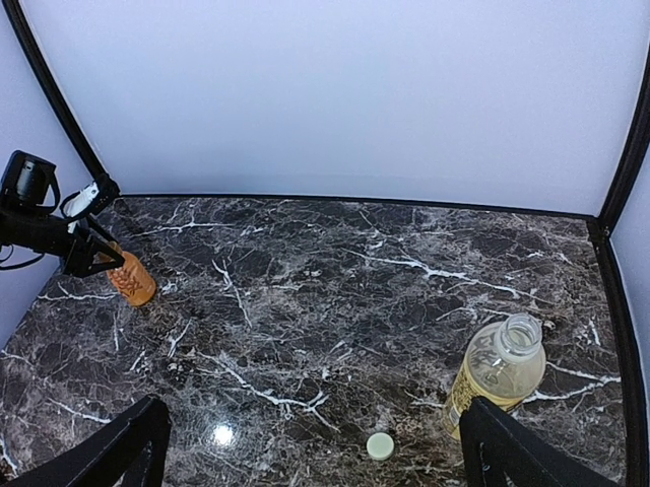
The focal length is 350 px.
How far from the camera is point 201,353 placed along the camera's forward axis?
463 millimetres

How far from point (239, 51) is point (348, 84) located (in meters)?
0.19

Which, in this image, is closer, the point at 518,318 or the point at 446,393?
the point at 518,318

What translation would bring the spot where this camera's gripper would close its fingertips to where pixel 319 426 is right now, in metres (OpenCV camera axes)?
(0.004, 0.159, 0.271)

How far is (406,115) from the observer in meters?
0.51

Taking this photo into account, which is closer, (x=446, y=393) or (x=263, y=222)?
(x=446, y=393)

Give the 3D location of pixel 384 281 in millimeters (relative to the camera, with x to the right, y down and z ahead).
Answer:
(99, 54, 492)

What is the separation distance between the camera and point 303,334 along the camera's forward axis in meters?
0.46

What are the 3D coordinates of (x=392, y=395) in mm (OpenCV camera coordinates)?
(90, 177, 375)

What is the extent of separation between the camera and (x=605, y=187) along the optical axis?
0.46 m

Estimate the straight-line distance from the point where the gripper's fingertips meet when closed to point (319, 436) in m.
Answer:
0.31

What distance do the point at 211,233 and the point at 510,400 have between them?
1.880ft

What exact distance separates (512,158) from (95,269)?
26.83 inches

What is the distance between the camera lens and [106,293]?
59.0cm

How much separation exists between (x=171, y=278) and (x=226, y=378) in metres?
0.24

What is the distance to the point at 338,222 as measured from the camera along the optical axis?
0.60m

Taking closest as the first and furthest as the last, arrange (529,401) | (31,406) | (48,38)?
(529,401)
(31,406)
(48,38)

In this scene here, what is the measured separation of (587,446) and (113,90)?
39.74 inches

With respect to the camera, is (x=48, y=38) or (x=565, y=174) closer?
(x=565, y=174)

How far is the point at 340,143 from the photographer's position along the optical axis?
22.94 inches

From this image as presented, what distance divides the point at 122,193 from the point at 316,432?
85.2cm

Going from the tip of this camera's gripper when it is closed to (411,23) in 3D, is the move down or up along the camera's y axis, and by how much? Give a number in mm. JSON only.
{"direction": "up", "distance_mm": 357}

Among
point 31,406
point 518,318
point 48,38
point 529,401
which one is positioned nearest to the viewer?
point 518,318

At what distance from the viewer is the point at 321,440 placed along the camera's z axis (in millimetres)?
352

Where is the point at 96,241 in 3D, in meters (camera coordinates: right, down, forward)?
(-0.318, -0.003, 0.438)

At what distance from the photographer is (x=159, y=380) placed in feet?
1.45

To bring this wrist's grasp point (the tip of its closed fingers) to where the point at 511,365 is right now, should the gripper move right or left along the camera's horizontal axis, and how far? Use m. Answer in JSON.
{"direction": "right", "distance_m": 0.126}
